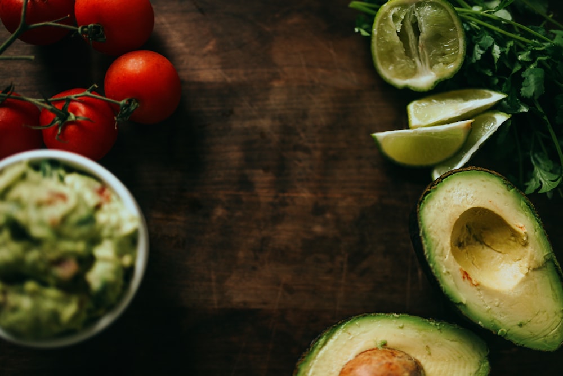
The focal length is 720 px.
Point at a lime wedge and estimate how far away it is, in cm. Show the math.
Position in the image: (423, 144)
Endpoints: (379, 149), (467, 136)
Apparent span = sqrt((467 - 379)^2 + (149 - 136)^2) = 89 px
True span ≈ 5.0 cm
Distance = focal length * true span / apparent span = 720 * 5.0 / 89 = 40.4 cm
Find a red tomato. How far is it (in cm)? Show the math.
Position in the image: (81, 129)
Endpoints: (39, 118), (117, 133)
Apparent span = sqrt((117 - 39)^2 + (133 - 118)^2) = 79 px
True span ≈ 4.1 cm
Distance = focal length * true span / apparent span = 720 * 4.1 / 79 = 37.4 cm
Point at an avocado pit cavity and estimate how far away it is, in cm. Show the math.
Position in the image: (489, 249)
Endpoints: (460, 215), (518, 281)
Apparent span = sqrt((518 - 460)^2 + (281 - 215)^2) = 88 px
True span ≈ 4.8 cm
Distance = focal length * true span / apparent span = 720 * 4.8 / 88 = 39.3 cm
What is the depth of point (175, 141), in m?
0.41
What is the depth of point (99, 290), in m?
0.32
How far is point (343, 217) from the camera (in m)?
0.41
